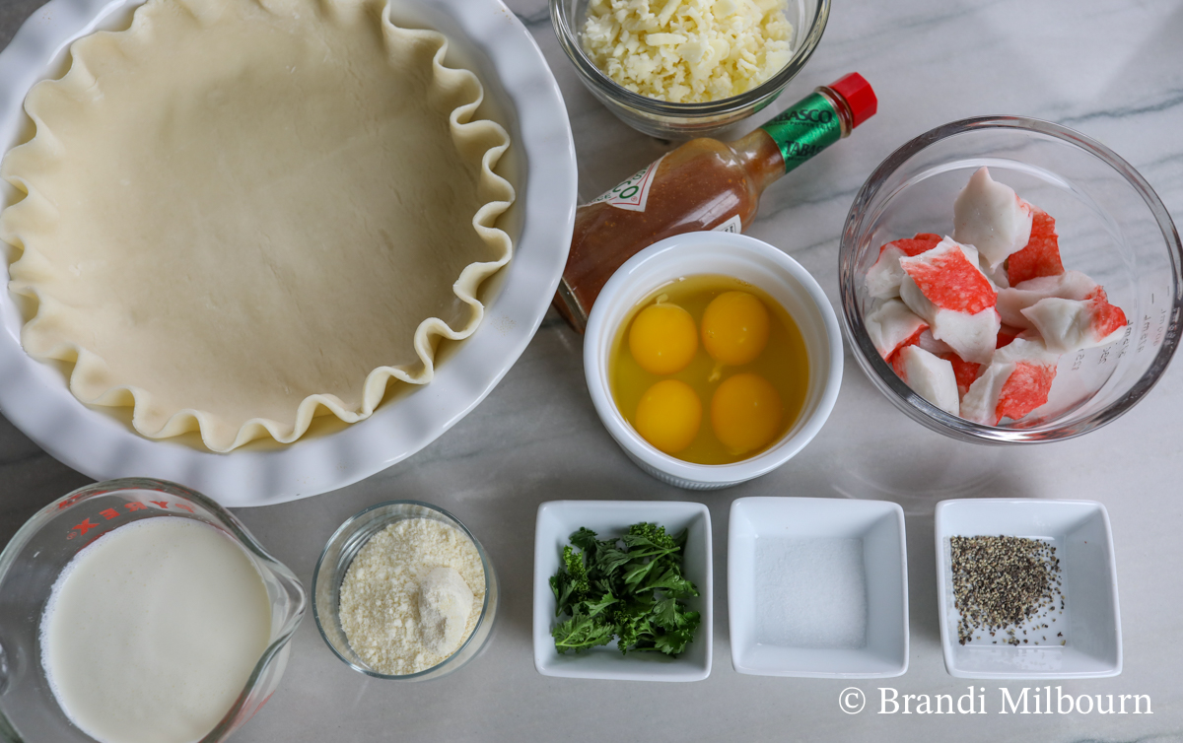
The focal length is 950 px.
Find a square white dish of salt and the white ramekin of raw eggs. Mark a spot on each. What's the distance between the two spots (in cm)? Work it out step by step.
Square white dish of salt: pixel (817, 587), depth ≈ 42.6 cm
White ramekin of raw eggs: pixel (732, 275), depth ≈ 42.0 cm
Gap across the image ≈ 14.5 cm
Depth gap = 42.6 - 42.0 = 0.6 cm
Distance = √(gap across the image² + depth gap²) = √(14.5² + 0.6²) = 14.5 cm
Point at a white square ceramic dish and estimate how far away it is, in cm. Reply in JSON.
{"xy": [604, 526], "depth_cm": 42.2}
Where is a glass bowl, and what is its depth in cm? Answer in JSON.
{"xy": [343, 560], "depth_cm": 41.8}
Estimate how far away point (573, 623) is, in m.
0.40
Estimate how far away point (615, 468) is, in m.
0.45
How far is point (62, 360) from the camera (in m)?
0.37
